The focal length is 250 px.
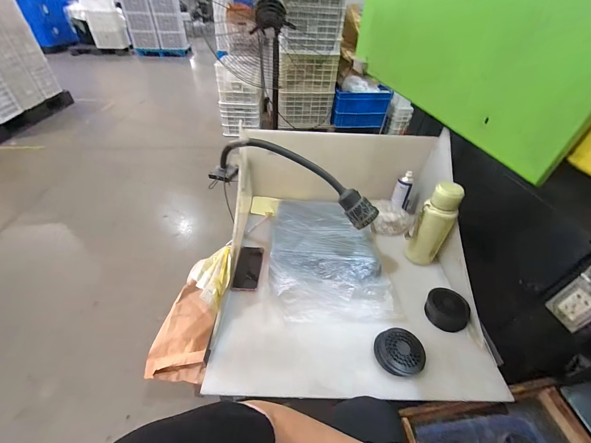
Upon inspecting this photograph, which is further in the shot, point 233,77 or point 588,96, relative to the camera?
point 233,77

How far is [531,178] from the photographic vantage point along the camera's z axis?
53.1cm

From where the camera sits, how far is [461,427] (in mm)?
619

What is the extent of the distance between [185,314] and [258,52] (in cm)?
235.7

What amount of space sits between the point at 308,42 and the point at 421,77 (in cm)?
146.5

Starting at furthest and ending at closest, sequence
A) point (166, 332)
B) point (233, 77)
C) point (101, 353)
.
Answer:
1. point (233, 77)
2. point (101, 353)
3. point (166, 332)

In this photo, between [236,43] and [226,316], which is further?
[236,43]

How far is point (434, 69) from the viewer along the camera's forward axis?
0.798 m

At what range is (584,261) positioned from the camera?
0.512 meters

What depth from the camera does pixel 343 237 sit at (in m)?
0.750

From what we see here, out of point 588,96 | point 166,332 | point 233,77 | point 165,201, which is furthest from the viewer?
point 233,77

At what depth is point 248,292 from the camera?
0.702 meters

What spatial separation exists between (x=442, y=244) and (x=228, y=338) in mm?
659

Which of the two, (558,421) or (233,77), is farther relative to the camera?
(233,77)

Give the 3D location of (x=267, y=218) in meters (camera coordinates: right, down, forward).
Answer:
(-0.106, -0.013, 0.935)

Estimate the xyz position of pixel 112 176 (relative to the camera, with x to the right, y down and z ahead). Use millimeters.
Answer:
(-1346, -333, 1841)

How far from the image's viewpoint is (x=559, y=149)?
0.474 m

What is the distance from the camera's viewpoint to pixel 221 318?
0.637 metres

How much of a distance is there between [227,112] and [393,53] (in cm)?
154.2

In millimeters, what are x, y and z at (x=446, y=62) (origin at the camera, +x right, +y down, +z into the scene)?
(451, -476, 748)

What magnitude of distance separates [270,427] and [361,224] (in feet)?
1.453

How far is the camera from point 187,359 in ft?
2.482

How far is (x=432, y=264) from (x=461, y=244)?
138mm
